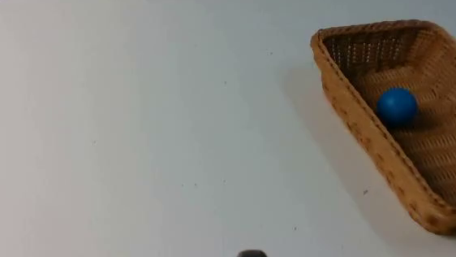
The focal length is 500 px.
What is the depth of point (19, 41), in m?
0.638
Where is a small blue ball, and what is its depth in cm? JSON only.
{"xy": [397, 108], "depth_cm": 56.4}
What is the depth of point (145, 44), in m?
0.668
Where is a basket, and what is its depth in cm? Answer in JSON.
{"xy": [432, 161], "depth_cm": 56.1}
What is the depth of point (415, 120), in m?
0.606
